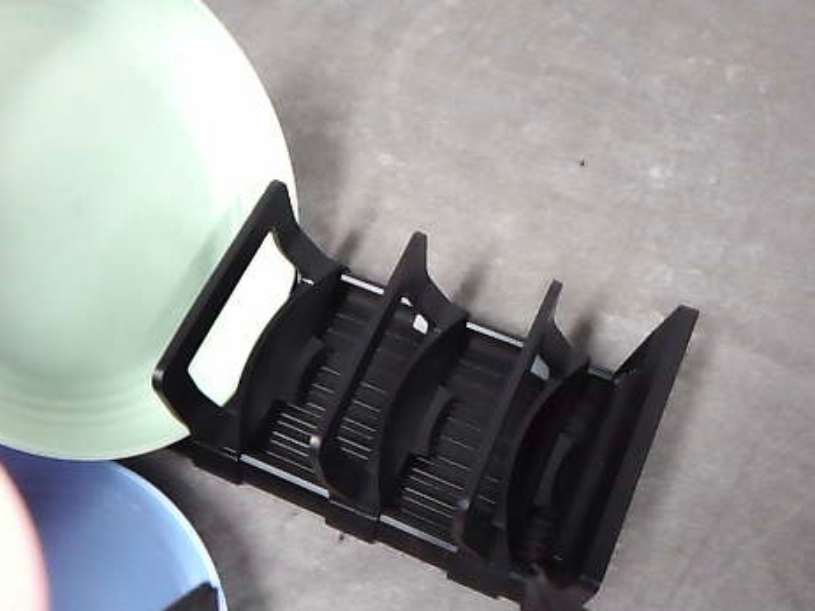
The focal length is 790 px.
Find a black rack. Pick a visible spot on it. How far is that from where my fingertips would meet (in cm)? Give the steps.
Where the fingertips would meet: pixel (374, 607), depth ≈ 12.3 cm
Black rack: pixel (462, 444), depth ≈ 36.2 cm
Ahead = object depth − fingertip depth = 36.2 − 12.3 = 23.9 cm
Right of the fingertips ≈ 4.2 cm
Down from the fingertips ≈ -1.7 cm
Distance = √(ahead² + right² + down²) = √(23.9² + 4.2² + (-1.7)²) = 24.3 cm
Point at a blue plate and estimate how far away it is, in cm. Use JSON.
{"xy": [125, 555], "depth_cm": 34.6}
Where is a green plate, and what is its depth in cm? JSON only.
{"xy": [34, 171], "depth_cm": 31.6}
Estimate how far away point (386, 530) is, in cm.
34.1
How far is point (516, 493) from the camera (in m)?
0.337
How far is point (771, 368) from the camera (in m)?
0.379
